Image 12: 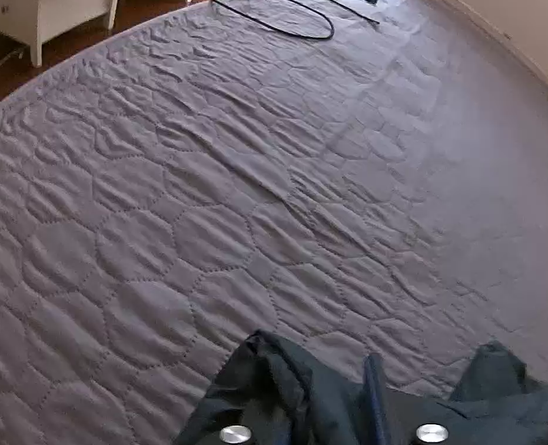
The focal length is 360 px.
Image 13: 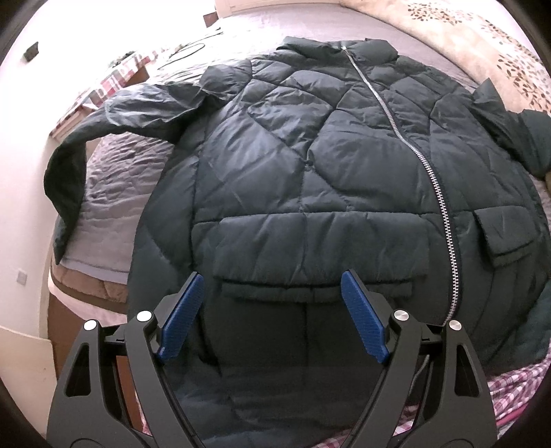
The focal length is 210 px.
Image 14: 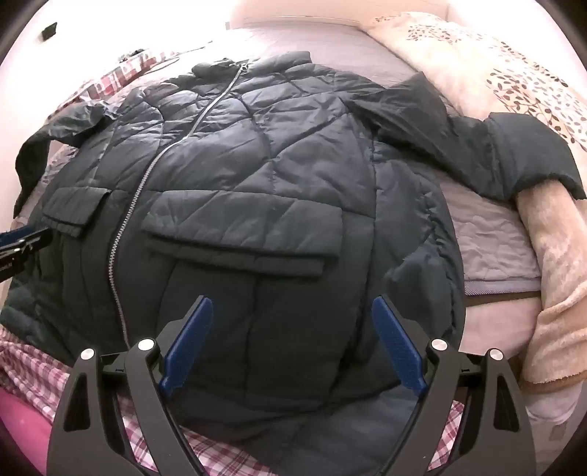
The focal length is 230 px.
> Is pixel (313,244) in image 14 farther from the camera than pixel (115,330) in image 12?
No.
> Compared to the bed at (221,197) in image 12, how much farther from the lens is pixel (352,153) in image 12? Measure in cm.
7.8
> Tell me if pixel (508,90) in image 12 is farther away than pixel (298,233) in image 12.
Yes.
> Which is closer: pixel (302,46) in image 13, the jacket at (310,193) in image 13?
jacket at (310,193) in image 13
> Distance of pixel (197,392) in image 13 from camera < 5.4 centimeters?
No.
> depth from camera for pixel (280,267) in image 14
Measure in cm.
12.5
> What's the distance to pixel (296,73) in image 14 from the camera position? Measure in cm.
29.3
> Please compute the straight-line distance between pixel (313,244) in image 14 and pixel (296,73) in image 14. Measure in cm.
31.8
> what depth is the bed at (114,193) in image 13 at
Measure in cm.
26.3
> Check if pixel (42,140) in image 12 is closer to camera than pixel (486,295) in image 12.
Yes.
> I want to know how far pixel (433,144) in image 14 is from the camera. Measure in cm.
19.0
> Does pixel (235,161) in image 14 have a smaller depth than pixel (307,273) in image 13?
No.
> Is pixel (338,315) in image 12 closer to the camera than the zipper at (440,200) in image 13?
No.
